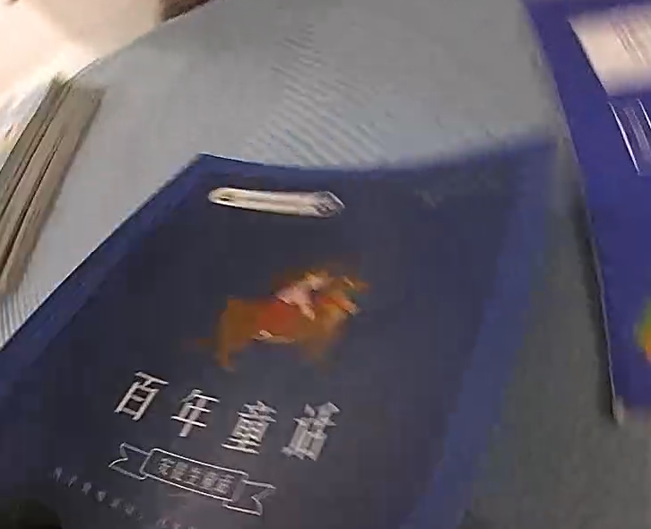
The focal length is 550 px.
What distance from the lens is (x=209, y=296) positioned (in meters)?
0.197

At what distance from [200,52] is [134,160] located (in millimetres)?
117

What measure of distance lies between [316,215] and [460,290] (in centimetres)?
7.1

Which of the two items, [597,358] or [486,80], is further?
[486,80]

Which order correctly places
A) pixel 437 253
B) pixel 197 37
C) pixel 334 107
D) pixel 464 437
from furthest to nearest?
pixel 197 37, pixel 334 107, pixel 437 253, pixel 464 437

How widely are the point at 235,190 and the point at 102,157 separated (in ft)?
0.611

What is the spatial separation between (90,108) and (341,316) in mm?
366

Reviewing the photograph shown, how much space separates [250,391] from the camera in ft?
0.530

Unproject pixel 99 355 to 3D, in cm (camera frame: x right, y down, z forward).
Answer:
(-8.0, 3.0, 18.3)

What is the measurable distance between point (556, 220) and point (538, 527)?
103 mm

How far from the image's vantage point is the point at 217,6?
457 mm

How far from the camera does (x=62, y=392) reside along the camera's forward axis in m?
0.171

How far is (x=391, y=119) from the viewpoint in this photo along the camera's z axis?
251 mm

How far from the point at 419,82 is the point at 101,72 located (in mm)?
372

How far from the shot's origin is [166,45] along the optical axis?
1.490ft

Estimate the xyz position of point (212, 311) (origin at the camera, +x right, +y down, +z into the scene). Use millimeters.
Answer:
(-39, 16, 191)

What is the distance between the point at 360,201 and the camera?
0.216 m

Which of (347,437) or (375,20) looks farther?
(375,20)

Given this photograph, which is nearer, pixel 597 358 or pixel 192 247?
pixel 597 358

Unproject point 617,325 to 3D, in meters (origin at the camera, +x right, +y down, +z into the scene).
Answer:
(0.088, 0.013, 0.150)

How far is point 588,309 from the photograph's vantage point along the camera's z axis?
0.521ft

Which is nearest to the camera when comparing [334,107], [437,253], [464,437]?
[464,437]

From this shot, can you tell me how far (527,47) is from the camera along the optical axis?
0.799 ft
